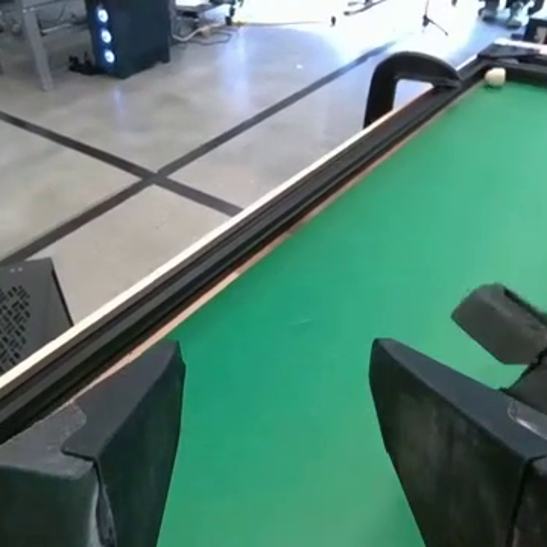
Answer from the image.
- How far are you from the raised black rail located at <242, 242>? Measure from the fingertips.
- 23.6cm
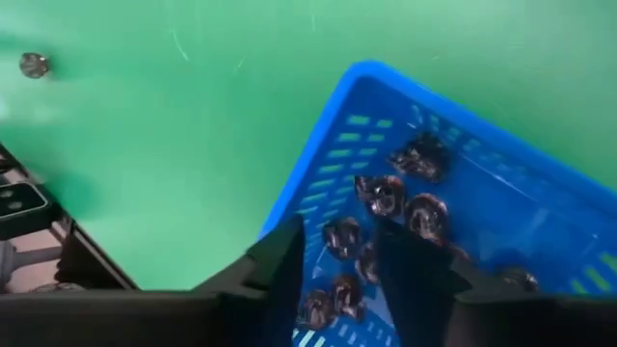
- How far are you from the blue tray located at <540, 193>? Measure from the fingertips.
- 8.1cm
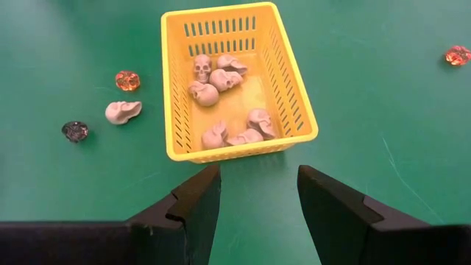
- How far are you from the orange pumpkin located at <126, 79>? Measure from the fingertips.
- 20.6cm
